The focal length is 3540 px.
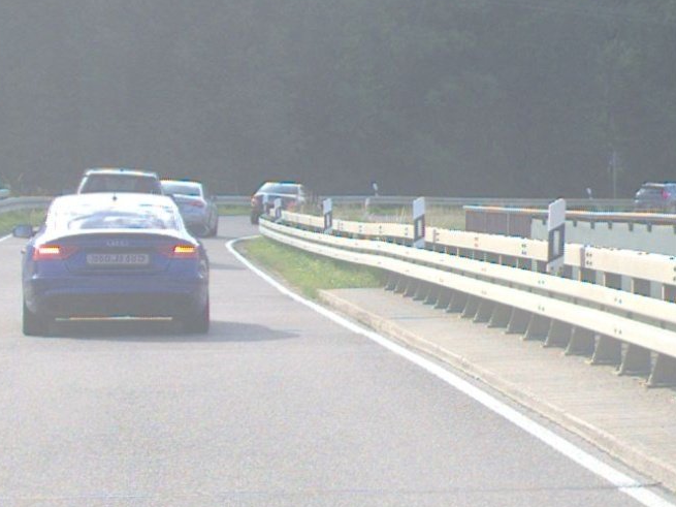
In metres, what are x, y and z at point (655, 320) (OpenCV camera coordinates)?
(2.04, 0.43, 22.59)

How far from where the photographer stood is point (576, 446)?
1785 centimetres

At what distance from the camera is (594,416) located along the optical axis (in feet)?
65.0

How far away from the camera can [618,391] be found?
2059 cm

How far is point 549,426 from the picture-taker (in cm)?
1923

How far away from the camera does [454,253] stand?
126ft

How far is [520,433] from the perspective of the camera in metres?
18.9

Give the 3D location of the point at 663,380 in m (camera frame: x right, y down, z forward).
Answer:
(1.96, 0.76, 21.31)

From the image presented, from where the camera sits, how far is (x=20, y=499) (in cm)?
1555

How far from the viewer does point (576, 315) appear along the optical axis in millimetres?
29249

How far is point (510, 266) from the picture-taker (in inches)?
1226
